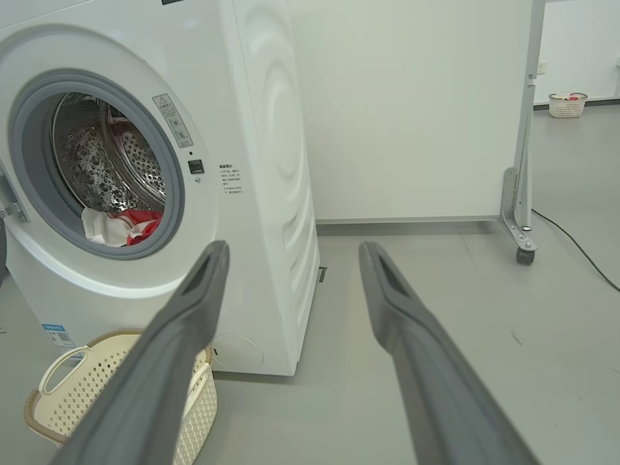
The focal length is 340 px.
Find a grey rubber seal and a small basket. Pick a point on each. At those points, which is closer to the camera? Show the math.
Grey rubber seal: pixel (51, 199), depth ≈ 63.8 cm
Small basket: pixel (566, 101), depth ≈ 246.3 cm
Compare the depths: 63.8 < 246.3
Closer to the camera: grey rubber seal
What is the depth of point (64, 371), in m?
0.628
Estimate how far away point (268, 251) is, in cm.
55.3
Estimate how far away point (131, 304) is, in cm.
67.4
